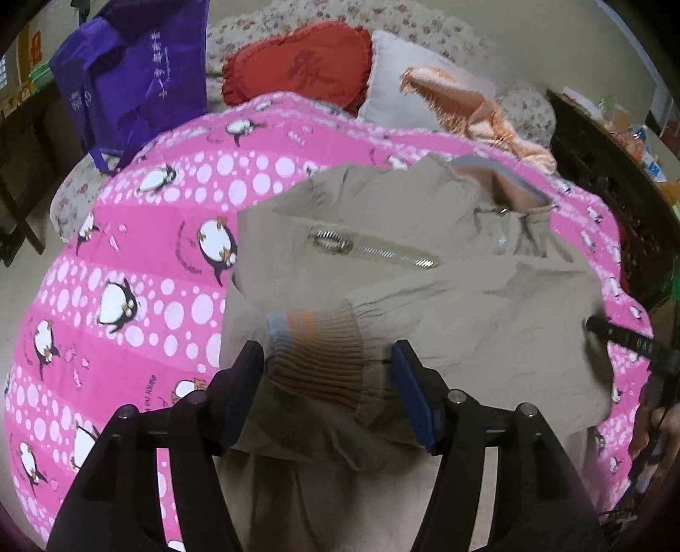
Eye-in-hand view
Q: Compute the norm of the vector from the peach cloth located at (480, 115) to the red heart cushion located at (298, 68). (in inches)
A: 18.6 inches
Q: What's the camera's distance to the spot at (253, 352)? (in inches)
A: 4.3 inches
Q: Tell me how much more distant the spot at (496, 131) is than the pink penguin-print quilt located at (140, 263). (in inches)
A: 11.5 inches
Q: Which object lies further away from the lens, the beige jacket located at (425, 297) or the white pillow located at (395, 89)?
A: The white pillow
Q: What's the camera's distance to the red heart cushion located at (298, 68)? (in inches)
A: 20.0 inches
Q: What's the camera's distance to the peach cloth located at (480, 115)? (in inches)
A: 18.4 inches
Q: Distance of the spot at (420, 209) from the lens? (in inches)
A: 8.2 inches
